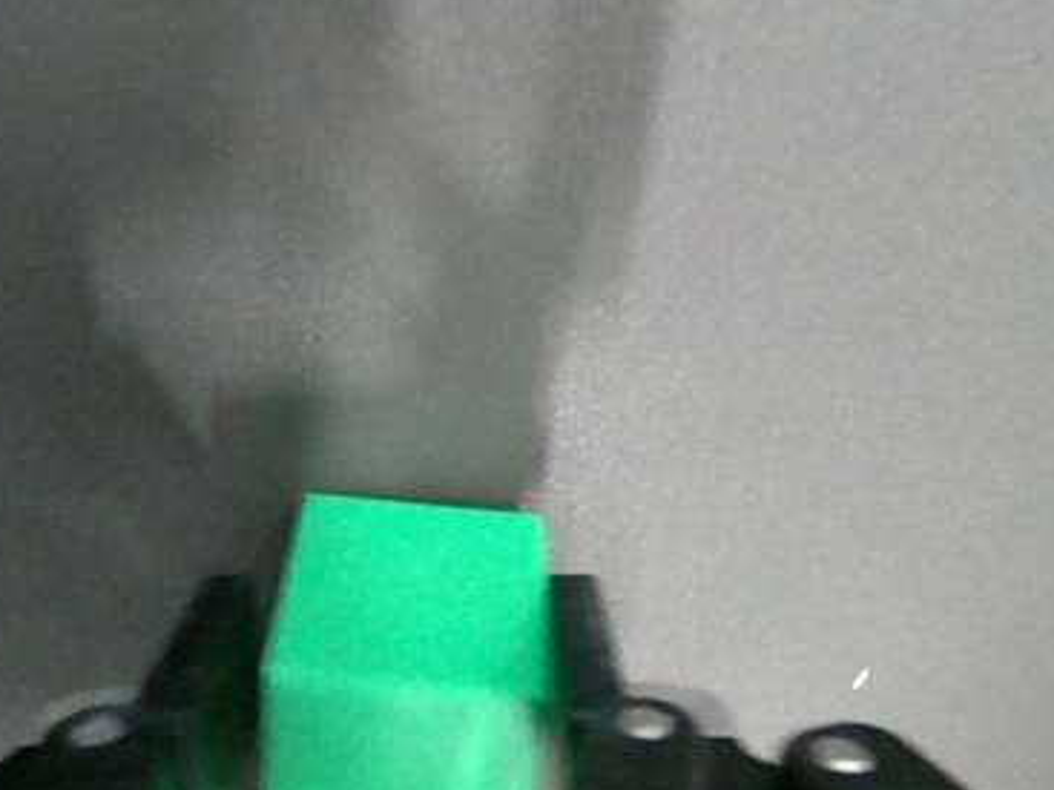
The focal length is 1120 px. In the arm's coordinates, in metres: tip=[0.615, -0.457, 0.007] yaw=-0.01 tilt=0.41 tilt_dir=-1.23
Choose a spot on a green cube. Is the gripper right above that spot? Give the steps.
Green cube: at (409, 656)
Going straight down, the gripper lands at: (401, 686)
Error right in the picture ~ 0.001 m
Error up in the picture ~ 0.028 m
Picture right, in the arm's axes = (cos(yaw), sin(yaw)) = (cos(-0.01), sin(-0.01)) = (1.000, -0.010)
Picture up, in the arm's axes = (-sin(yaw), cos(yaw)) = (0.010, 1.000)
Move = error right * picture right + error up * picture up = 0.001 * (1.000, -0.010) + 0.028 * (0.010, 1.000) = (0.001, 0.028) m
Goal = tip + move = (0.615, -0.457) + (0.001, 0.028) = (0.616, -0.429) m
Distance to move = sqrt(0.001**2 + 0.028**2) = 0.028 m
Lined up (within 0.02 m)? 0.028 >= 0.02, so no
